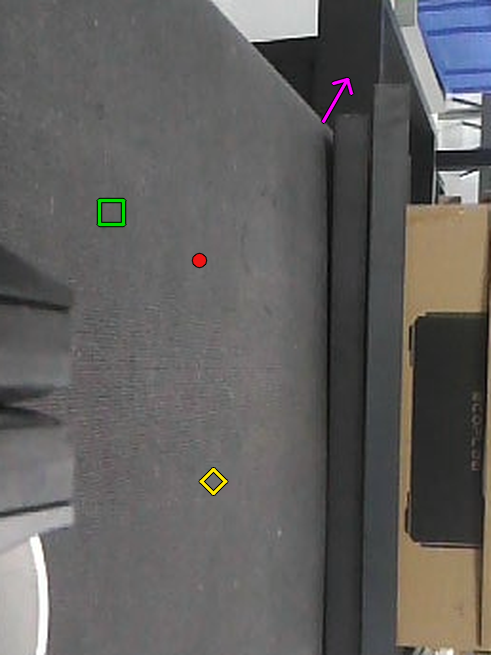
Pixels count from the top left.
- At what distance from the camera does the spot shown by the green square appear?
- The camera is 20.4 inches from the spot shown by the green square.
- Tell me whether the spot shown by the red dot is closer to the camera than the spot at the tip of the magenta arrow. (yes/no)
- Yes.
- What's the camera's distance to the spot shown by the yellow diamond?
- About 26.1 inches.
